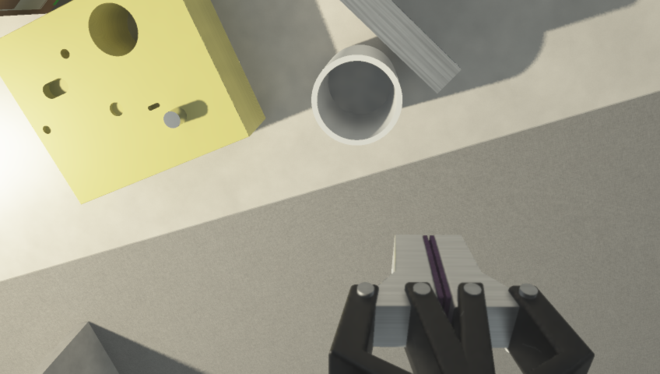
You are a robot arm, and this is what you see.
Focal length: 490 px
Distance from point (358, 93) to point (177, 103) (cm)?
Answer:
approx. 18.0 centimeters
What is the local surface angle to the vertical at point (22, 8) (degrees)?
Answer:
approx. 0°
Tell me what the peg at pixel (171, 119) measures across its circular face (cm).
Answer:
approx. 1.6 centimeters
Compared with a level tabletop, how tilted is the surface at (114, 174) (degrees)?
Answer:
approx. 0°
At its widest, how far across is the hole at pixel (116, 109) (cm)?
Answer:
approx. 1.3 centimeters
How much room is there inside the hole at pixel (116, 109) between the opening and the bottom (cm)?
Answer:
approx. 0.5 centimeters
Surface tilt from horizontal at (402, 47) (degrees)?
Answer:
approx. 0°
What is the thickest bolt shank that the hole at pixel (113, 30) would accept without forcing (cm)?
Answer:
approx. 4.6 centimeters
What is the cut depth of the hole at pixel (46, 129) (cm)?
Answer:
approx. 0.4 centimeters
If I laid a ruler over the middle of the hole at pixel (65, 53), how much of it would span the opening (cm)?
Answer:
approx. 0.9 centimeters
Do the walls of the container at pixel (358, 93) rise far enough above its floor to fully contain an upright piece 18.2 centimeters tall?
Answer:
no
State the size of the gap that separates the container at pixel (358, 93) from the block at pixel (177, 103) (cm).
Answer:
approx. 7.0 centimeters
